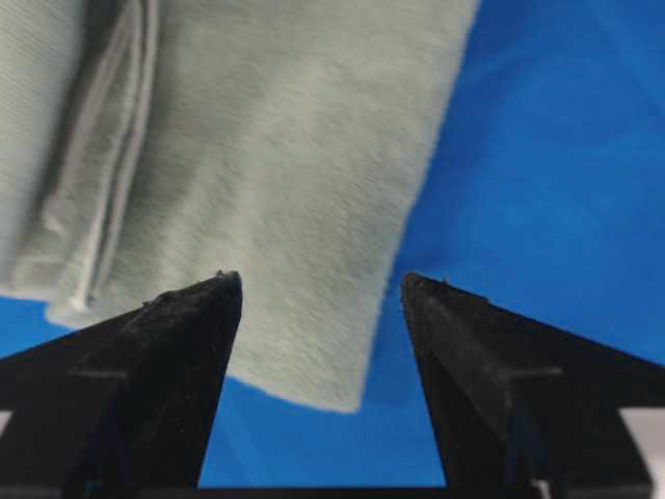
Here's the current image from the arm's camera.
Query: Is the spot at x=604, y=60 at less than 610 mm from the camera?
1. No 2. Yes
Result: 2
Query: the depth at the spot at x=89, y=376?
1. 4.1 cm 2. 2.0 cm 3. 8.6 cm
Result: 3
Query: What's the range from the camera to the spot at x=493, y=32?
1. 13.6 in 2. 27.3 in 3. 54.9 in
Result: 1
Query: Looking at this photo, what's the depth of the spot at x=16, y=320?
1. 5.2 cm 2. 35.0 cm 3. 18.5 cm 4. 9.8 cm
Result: 2
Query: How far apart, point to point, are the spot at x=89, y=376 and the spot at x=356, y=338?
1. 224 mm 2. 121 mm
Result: 1
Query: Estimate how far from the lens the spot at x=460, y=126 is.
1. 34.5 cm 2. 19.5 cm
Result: 1
